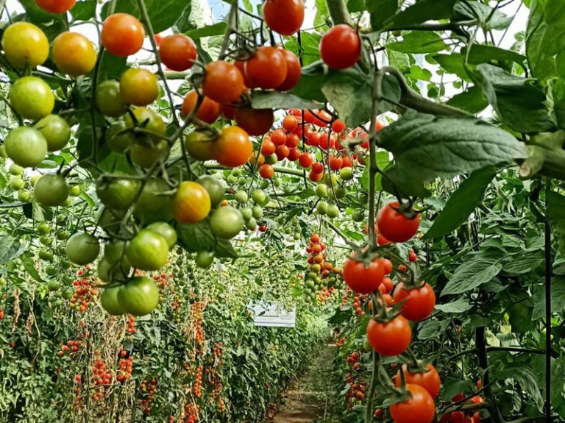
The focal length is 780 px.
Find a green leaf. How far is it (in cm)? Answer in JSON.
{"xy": [446, 146], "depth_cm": 51.7}
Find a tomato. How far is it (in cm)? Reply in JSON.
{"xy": [340, 47], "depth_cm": 52.7}
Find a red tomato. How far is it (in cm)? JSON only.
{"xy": [389, 336], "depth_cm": 52.4}
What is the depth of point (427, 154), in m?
0.53
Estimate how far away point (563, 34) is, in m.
0.64
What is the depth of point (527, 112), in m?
0.61
